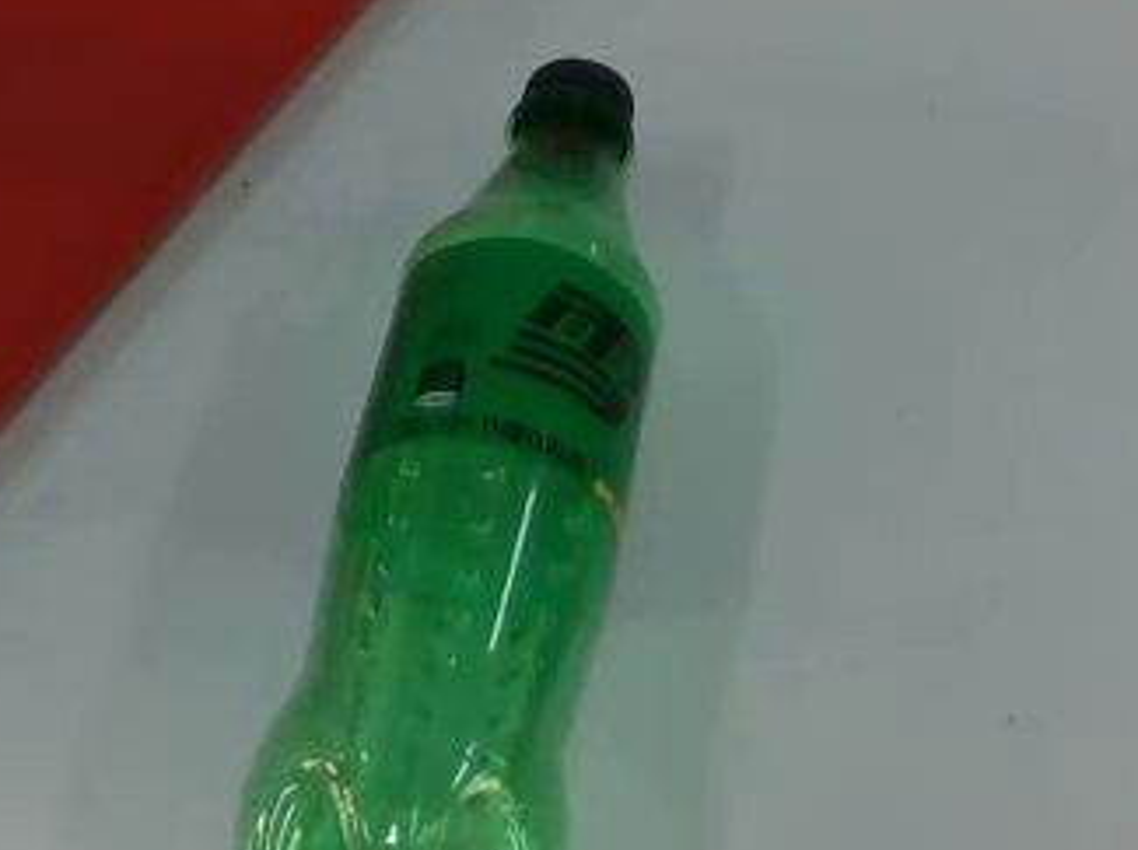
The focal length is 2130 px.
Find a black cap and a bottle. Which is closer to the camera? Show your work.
Black cap: at (576, 96), depth ≈ 53.0 cm
Bottle: at (404, 795), depth ≈ 40.0 cm
Comparison: 40.0 < 53.0
Answer: bottle
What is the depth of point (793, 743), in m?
0.456
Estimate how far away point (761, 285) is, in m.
0.543
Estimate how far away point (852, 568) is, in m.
0.484
